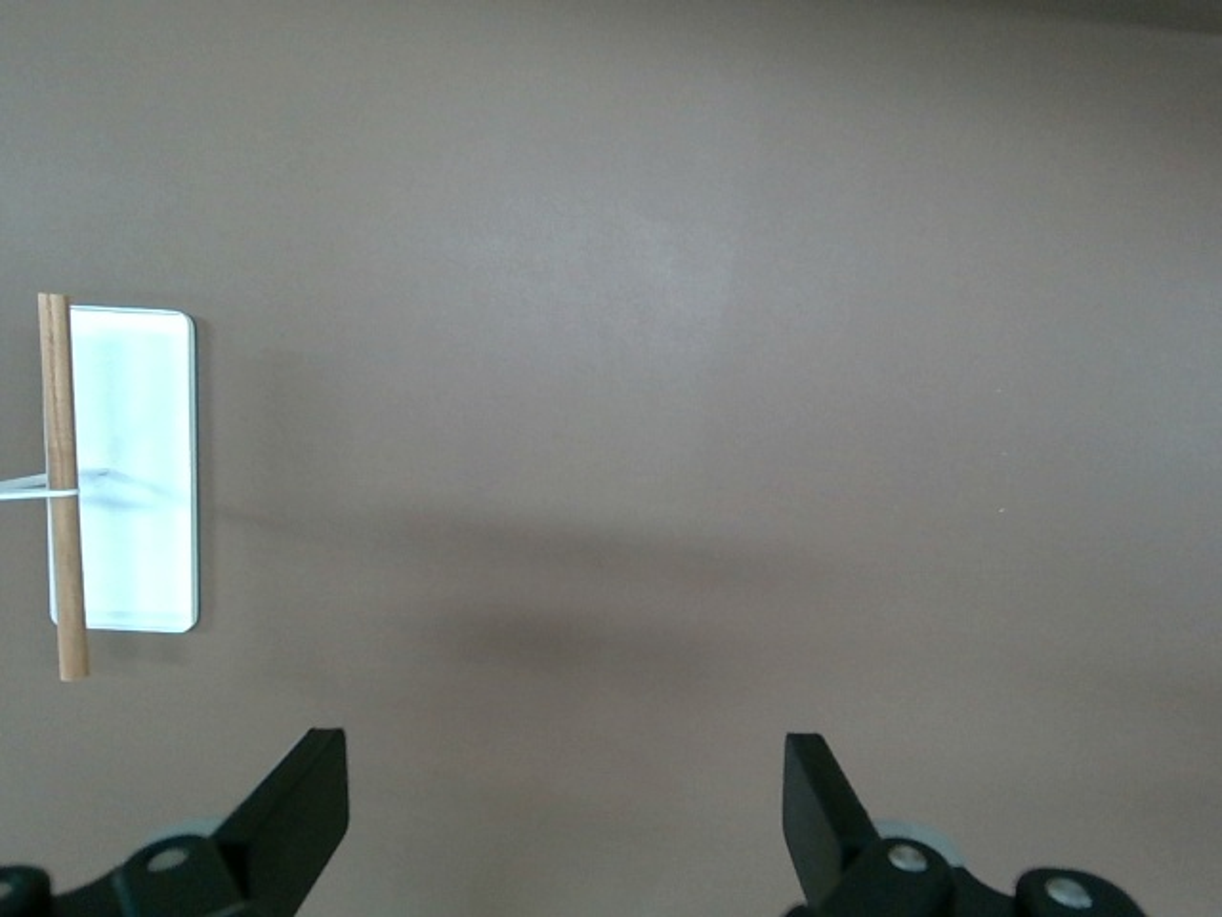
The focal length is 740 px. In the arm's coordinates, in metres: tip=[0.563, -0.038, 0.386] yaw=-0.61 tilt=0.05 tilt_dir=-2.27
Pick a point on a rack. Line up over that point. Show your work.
Rack: at (65, 421)
Where the gripper would land: (605, 479)
Offset right in the image ~ -0.320 m
Offset up in the image ~ 0.057 m
Image right, in the arm's axes = (cos(yaw), sin(yaw)) = (cos(-0.61), sin(-0.61)) = (0.820, -0.573)
Image up, in the arm's axes = (-sin(yaw), cos(yaw)) = (0.573, 0.820)
Move = offset right * image right + offset up * image up = -0.320 * (0.820, -0.573) + 0.057 * (0.573, 0.820) = (-0.230, 0.230) m
New position = tip + move = (0.563, -0.038) + (-0.230, 0.230) = (0.333, 0.192) m
Distance to move = sqrt((-0.230)**2 + 0.230**2) = 0.325 m
Lined up to begin with (within 0.02 m)? 0.325 >= 0.02, so no
